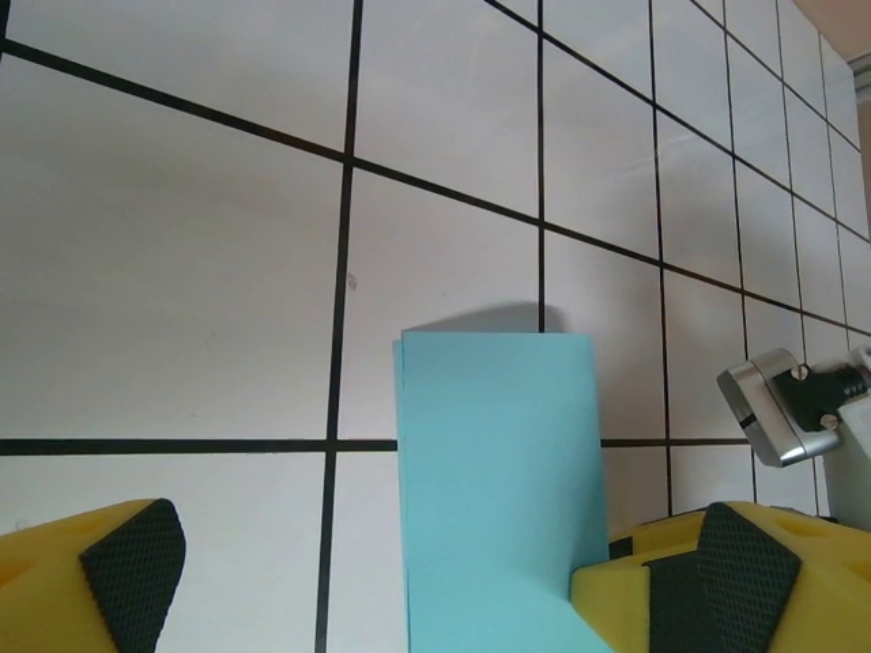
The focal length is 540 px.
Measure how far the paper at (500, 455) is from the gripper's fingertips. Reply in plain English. 0.13m from the fingertips.
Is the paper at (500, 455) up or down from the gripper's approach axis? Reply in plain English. It's down.
